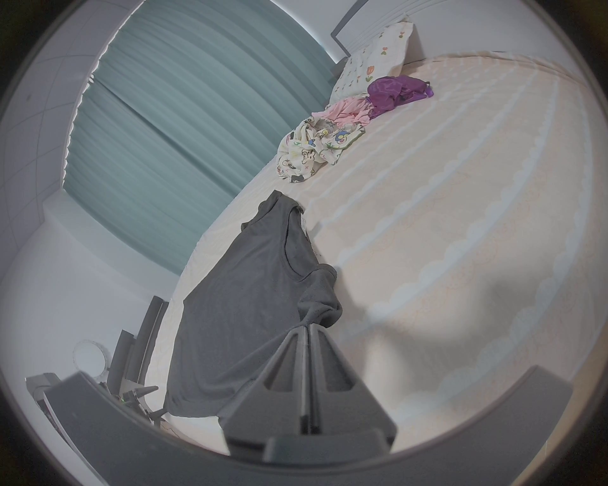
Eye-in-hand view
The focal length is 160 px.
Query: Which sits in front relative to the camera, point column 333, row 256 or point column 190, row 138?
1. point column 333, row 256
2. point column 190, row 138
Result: 1
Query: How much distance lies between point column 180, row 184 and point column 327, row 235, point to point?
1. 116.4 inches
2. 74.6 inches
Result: 2
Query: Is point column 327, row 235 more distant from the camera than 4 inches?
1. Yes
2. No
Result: 1
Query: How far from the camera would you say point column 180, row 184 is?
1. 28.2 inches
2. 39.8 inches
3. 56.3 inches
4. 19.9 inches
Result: 3
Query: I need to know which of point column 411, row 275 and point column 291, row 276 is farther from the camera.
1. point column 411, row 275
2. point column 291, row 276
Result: 2
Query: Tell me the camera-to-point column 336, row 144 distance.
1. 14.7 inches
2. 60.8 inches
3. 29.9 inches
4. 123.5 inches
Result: 1
